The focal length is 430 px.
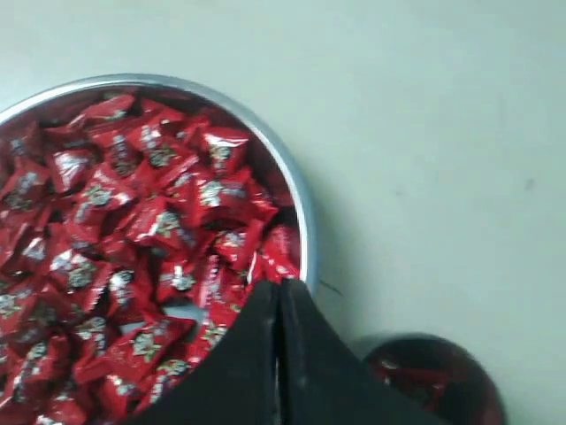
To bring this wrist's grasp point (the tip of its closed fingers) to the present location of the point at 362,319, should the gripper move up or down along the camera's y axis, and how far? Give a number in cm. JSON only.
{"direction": "down", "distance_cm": 4.0}

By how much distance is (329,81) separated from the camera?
1.022 ft

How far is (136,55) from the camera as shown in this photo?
12.82 inches

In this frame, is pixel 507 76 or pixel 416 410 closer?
pixel 416 410

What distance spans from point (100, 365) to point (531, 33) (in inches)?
13.98

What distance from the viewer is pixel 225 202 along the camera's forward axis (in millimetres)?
237

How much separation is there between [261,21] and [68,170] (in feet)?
0.579

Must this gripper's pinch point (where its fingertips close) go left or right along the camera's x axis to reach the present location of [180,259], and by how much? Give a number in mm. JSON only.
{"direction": "left", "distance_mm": 55}

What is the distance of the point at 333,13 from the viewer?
1.095 ft

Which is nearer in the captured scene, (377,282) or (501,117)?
(377,282)

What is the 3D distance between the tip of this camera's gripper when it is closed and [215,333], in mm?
123

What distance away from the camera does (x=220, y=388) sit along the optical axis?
6.8 cm

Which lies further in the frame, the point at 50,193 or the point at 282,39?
the point at 282,39

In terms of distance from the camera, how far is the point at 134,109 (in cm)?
27.2

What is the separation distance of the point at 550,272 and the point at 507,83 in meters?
0.131

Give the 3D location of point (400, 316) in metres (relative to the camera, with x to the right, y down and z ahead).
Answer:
(0.068, 0.071, 0.251)

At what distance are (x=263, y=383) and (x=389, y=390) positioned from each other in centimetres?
2.0

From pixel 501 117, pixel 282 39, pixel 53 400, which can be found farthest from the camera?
pixel 282 39

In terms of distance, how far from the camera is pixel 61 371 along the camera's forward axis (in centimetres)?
22.0

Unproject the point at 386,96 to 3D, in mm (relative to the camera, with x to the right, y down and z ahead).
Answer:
(73, -67, 305)

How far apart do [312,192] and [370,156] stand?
0.046 m

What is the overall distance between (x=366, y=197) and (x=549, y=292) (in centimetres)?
11.7

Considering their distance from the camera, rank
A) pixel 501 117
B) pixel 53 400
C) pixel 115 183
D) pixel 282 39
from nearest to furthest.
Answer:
pixel 53 400, pixel 115 183, pixel 501 117, pixel 282 39

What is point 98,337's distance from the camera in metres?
0.231

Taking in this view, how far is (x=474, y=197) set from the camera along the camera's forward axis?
27.6 centimetres

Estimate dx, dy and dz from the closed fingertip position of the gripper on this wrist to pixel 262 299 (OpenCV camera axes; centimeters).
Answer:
(-0.4, -0.7, -1.9)

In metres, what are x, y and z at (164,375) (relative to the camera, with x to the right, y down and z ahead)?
(-0.059, 0.091, 0.221)
